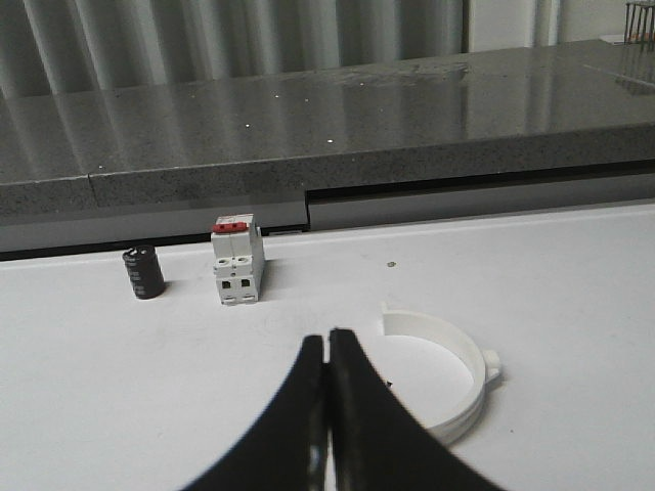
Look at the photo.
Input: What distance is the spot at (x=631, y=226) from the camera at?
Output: 0.526 m.
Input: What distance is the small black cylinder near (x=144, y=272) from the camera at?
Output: 0.482 m.
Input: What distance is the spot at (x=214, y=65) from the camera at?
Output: 1.015 m.
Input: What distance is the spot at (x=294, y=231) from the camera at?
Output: 0.592 m.
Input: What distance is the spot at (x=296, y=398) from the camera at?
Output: 0.084 m.
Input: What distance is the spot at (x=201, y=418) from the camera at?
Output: 0.349 m.
